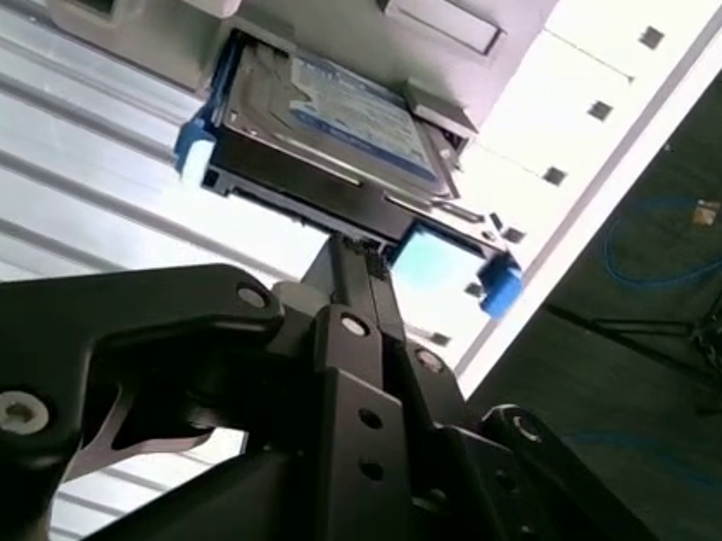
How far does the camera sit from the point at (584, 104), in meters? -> 0.371 m
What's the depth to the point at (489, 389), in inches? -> 58.4 in
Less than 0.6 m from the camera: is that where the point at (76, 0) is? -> Yes
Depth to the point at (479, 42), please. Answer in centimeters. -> 33.5 cm
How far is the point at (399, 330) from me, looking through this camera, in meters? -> 0.135 m
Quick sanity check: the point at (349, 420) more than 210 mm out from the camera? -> No
